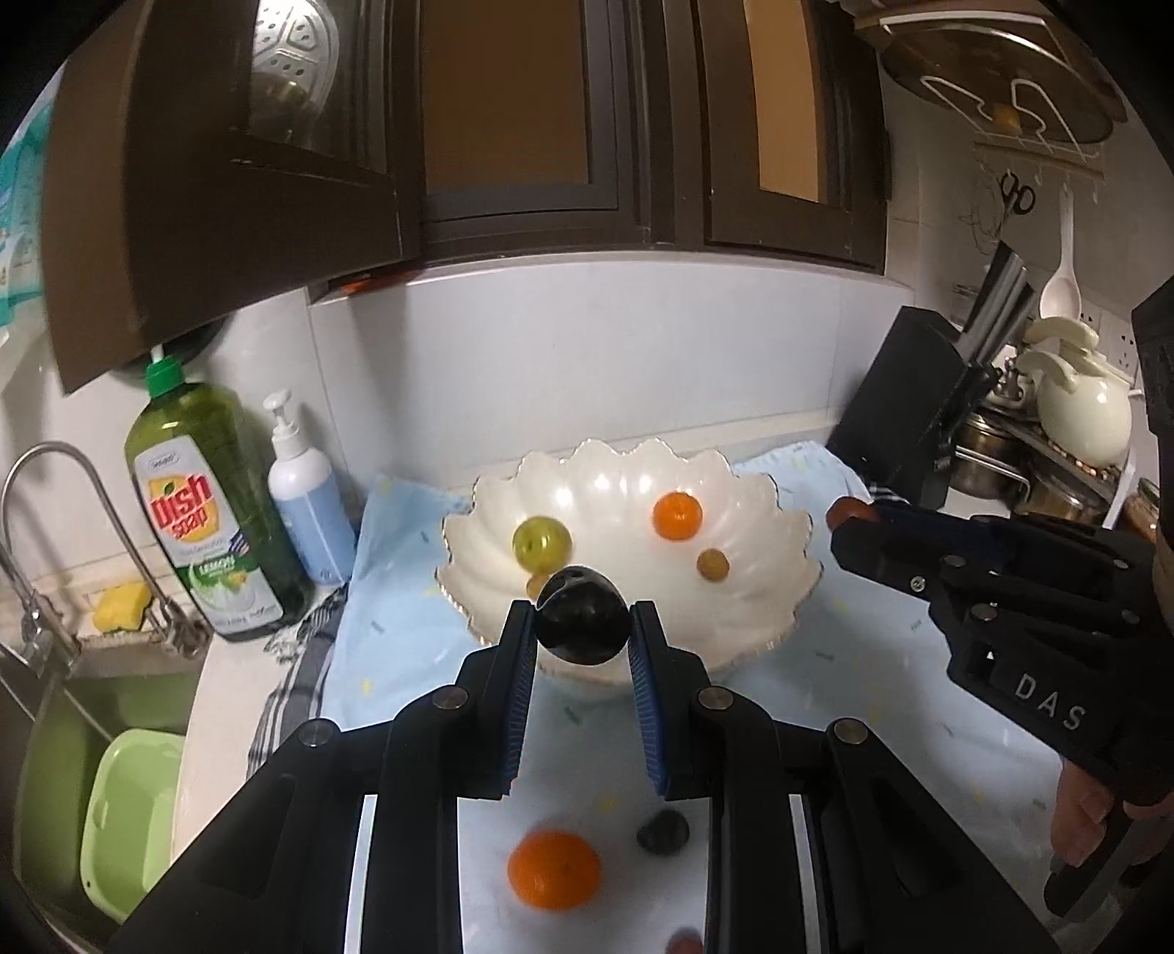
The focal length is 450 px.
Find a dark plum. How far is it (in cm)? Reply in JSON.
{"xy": [582, 639], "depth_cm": 11.3}
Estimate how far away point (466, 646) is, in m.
0.318
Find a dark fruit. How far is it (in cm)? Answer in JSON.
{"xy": [662, 833], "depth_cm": 18.2}
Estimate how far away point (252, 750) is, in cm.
21.9
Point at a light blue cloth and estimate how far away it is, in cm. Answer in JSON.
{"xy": [844, 698], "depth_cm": 25.3}
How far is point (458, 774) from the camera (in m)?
0.065
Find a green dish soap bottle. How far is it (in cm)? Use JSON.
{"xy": [202, 514], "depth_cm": 24.6}
